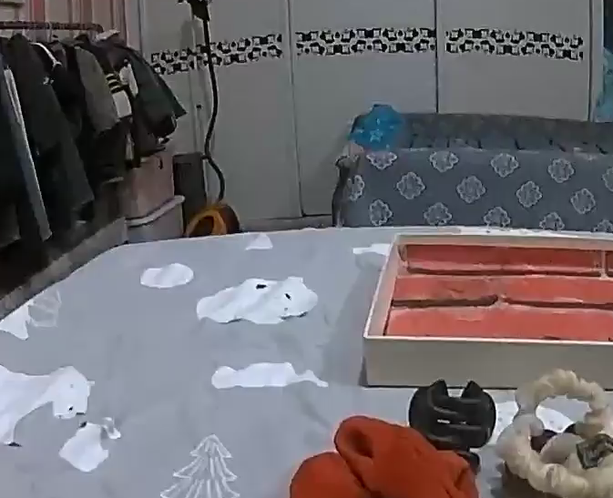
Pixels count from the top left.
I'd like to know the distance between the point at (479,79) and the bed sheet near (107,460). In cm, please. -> 354.2
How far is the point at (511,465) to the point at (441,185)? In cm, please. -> 146.2
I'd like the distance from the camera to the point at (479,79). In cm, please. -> 339.1
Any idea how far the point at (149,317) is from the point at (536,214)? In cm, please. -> 139.9
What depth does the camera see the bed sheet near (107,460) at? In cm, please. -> 29.3
